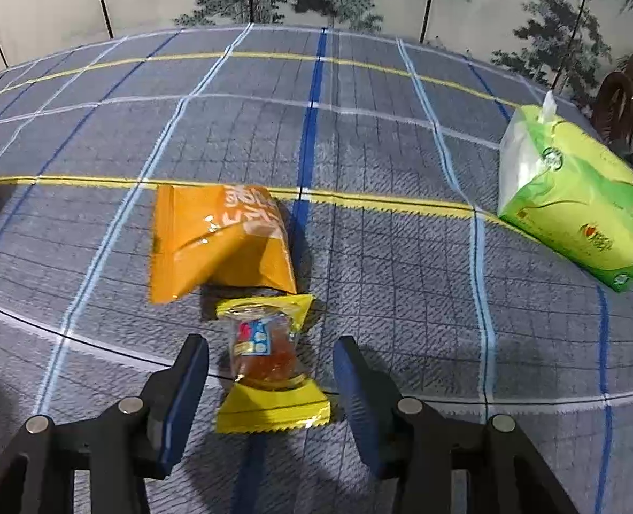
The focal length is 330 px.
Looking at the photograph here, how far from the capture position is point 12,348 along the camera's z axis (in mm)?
113

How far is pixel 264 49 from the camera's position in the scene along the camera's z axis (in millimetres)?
316

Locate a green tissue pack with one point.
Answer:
(574,201)

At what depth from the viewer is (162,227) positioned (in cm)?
13.5

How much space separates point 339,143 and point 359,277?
106mm

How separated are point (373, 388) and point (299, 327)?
5.2cm

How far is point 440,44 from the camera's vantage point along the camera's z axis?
31.12 inches

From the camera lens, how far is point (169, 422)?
6.4cm

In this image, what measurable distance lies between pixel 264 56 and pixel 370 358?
32.0 centimetres

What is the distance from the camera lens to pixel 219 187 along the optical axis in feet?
0.457

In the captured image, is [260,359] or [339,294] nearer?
[260,359]

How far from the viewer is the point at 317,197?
186mm

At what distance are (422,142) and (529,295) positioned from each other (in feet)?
0.446

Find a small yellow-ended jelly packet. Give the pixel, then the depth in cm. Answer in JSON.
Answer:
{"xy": [267, 361], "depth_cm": 10.6}

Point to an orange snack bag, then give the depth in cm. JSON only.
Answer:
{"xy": [216, 243], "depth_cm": 12.7}

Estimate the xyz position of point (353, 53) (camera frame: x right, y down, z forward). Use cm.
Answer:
(5.0, -23.5, 32.9)

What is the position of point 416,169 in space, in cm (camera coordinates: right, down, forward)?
(7.0, -6.0, 21.4)

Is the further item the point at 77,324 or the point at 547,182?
the point at 547,182

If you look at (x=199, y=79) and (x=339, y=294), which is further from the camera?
(x=199, y=79)

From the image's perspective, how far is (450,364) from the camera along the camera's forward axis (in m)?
0.138
